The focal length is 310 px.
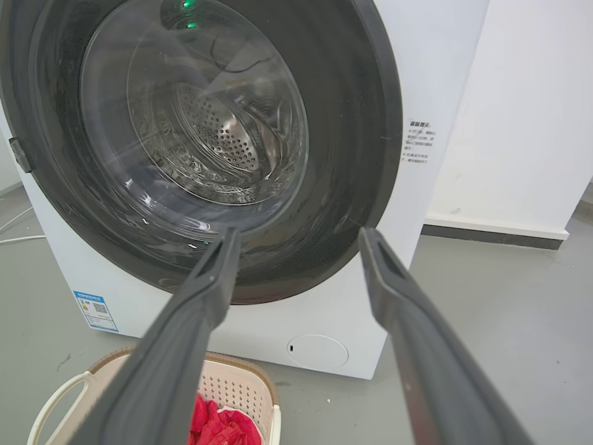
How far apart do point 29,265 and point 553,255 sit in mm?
1695

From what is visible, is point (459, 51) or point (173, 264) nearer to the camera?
point (459, 51)

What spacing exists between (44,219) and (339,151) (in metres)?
0.524

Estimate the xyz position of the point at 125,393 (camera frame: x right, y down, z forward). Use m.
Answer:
(-0.035, 0.035, 0.061)

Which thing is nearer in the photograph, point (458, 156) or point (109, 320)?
point (109, 320)

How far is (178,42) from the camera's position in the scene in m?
0.358

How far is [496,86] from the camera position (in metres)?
0.813

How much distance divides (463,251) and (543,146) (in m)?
0.390

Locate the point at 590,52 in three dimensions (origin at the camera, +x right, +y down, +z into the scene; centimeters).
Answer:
(75.0, -43.3, 73.9)

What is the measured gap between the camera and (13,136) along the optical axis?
40.0 cm

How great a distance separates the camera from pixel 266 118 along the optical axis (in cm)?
40.5

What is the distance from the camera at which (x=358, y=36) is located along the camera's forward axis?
0.255 meters

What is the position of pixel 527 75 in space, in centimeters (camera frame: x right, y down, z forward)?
(61.2, -39.1, 78.8)

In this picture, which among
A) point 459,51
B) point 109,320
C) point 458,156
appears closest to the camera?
point 459,51

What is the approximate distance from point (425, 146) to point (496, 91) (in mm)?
679

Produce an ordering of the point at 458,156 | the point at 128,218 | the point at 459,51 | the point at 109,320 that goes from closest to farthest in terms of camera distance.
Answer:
1. the point at 459,51
2. the point at 128,218
3. the point at 109,320
4. the point at 458,156

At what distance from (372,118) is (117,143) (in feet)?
1.186

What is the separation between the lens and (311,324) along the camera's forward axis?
21.42 inches

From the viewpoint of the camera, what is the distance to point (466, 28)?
0.284 metres

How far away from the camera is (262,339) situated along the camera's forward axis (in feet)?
1.940

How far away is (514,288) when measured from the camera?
883mm

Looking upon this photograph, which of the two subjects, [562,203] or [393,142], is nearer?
[393,142]

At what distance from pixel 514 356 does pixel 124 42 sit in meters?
0.940
